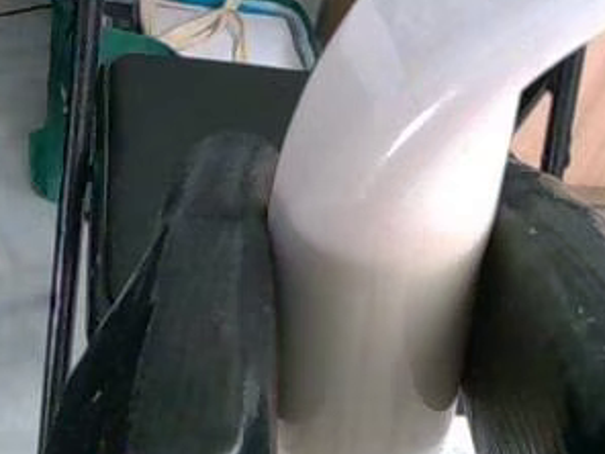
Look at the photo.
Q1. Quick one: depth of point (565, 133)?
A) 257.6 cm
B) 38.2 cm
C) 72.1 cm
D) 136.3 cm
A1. C

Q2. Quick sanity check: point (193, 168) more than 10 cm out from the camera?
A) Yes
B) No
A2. B

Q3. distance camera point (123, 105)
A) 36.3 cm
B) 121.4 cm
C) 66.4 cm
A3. C

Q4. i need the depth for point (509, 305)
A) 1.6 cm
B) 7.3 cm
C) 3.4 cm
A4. B

